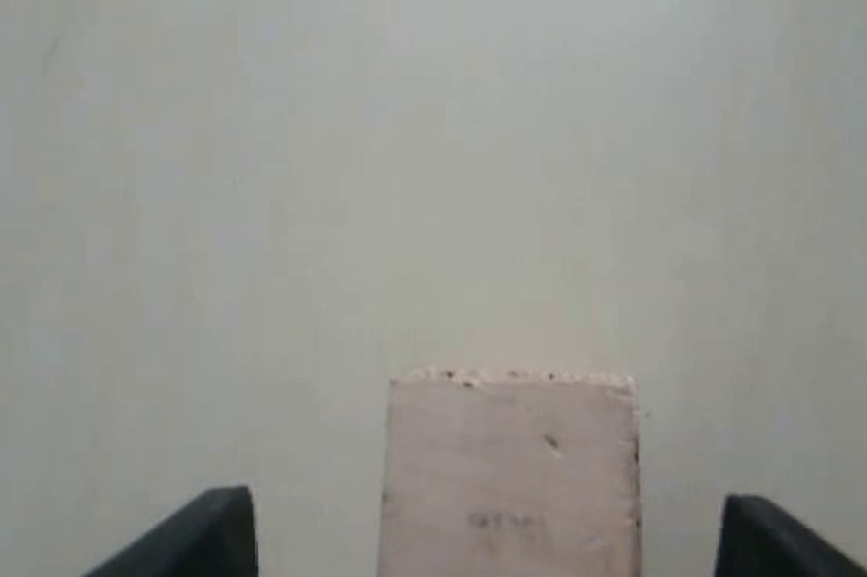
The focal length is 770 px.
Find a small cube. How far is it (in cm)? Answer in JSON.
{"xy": [510, 503], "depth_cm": 12.3}
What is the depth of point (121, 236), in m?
0.39
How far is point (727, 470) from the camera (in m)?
0.34
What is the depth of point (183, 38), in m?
0.41
